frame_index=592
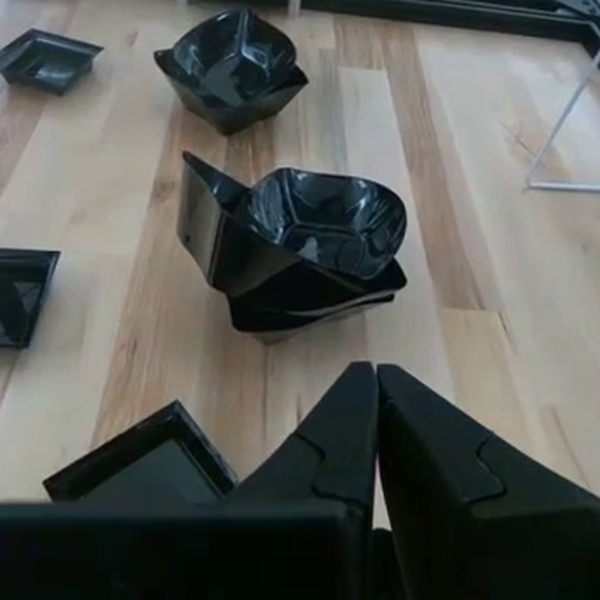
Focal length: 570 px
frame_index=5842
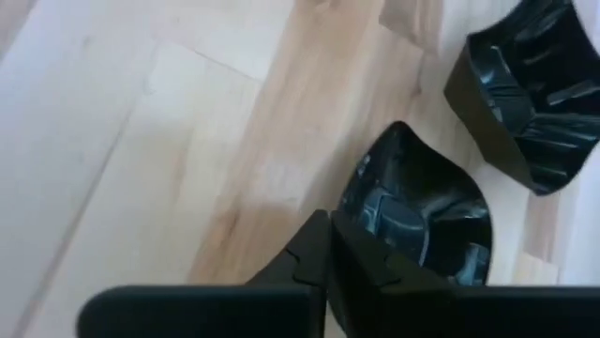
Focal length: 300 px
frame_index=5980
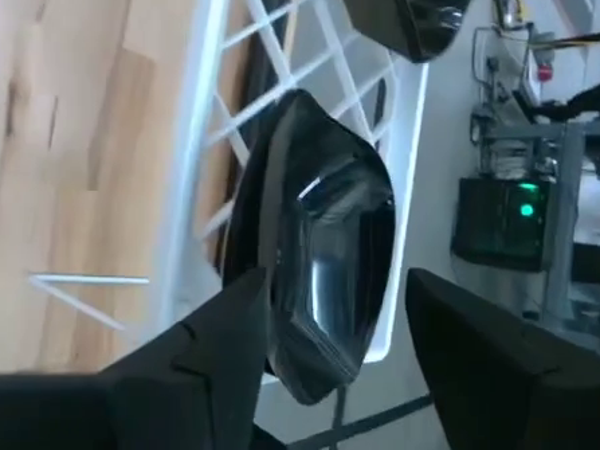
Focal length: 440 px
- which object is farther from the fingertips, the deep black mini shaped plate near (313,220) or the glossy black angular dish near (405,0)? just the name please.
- The glossy black angular dish
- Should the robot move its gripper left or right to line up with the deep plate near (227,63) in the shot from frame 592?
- Left
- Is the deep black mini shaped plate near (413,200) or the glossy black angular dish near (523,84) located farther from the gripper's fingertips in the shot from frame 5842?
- The glossy black angular dish
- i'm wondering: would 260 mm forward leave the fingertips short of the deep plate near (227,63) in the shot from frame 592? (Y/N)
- Y
